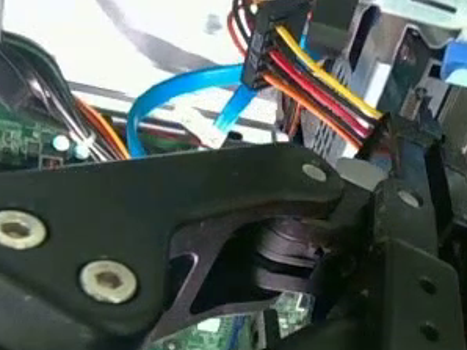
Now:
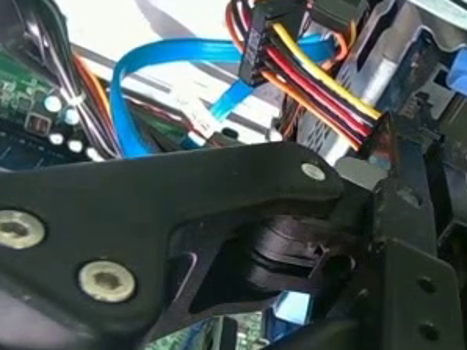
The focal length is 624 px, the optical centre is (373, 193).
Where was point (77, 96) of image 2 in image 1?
[88, 138]
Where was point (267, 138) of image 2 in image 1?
[272, 138]
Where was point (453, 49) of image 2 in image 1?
[442, 44]
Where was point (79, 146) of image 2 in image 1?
hidden
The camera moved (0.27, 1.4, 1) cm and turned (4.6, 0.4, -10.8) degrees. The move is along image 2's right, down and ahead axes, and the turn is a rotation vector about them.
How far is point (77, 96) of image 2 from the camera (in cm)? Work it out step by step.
Same point in image 1: (88, 138)
Lens distortion: small
Without the rotation = (88, 138) rotated by (-4.6, -0.4, 10.8) degrees = (95, 135)
Disparity in y = 135 - 96 = 39 px
Pixels from centre = 135 - 193 = -58 px
Depth = (focal length * move down - pixels from centre * move ahead) / disparity = (624 * 1.4 - (-58) * 1) / 39 = (873.6 - (-58)) / 39 = 931.6 / 39 = 23.9 cm
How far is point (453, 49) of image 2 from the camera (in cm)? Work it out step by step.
Same point in image 1: (442, 44)
Lens distortion: small
Without the rotation = (442, 44) rotated by (-4.6, -0.4, 10.8) degrees = (458, 111)
Disparity in y = 111 - 49 = 62 px
Pixels from centre = 111 - 193 = -82 px
Depth = (focal length * move down - pixels from centre * move ahead) / disparity = (624 * 1.4 - (-82) * 1) / 62 = (873.6 - (-82)) / 62 = 955.6 / 62 = 15.4 cm
